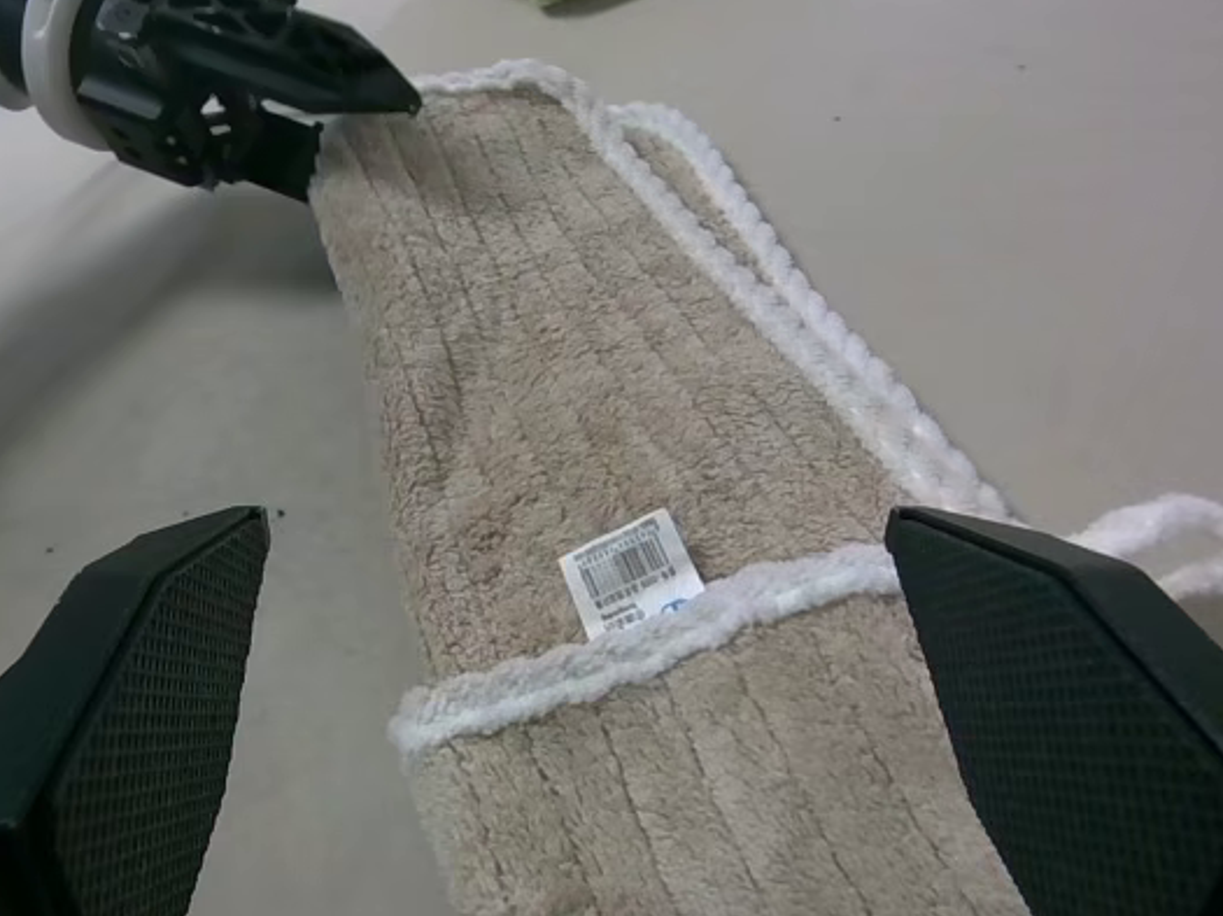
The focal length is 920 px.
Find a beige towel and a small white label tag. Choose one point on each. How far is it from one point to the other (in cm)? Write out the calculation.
Beige towel: at (707, 800), depth ≈ 15.4 cm
Small white label tag: at (634, 574), depth ≈ 18.6 cm
Difference across the image ≈ 3.4 cm
Depth difference = 18.6 - 15.4 = 3.2 cm
Distance = √(difference across the image² + depth difference²) = √(3.4² + 3.2²) = 4.7 cm
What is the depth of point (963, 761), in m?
0.09
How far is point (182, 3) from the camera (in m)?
0.27
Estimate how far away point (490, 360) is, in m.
0.24
